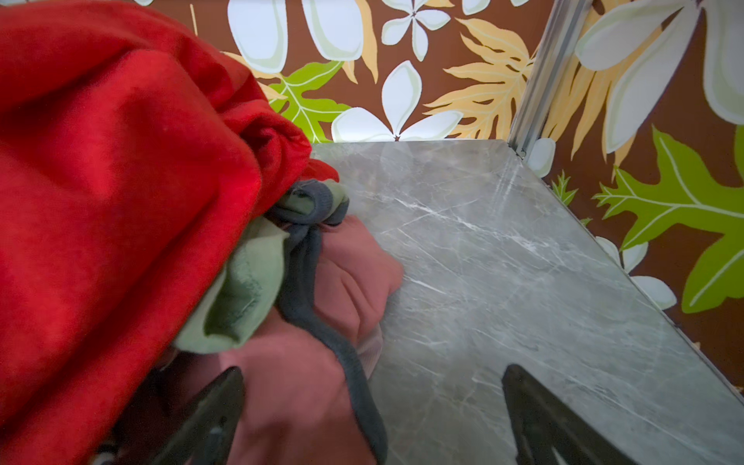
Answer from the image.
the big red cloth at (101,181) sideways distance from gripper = Left 3 in
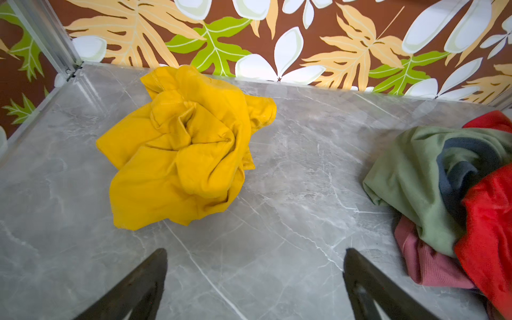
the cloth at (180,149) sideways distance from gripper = Left 3 in
